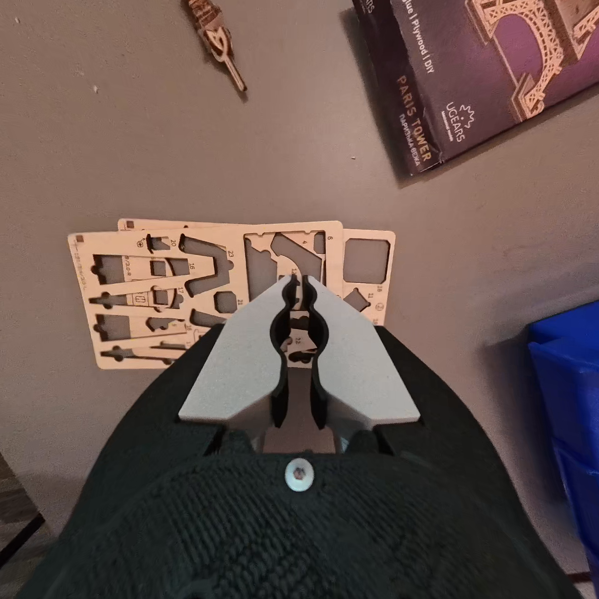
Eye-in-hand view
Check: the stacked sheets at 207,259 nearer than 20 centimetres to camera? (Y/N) Y
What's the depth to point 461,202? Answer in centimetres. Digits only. 14.1
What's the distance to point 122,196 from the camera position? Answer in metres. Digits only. 0.152
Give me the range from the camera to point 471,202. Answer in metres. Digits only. 0.140
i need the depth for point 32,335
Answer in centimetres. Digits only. 17.7
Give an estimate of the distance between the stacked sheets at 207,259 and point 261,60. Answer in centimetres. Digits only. 10.9
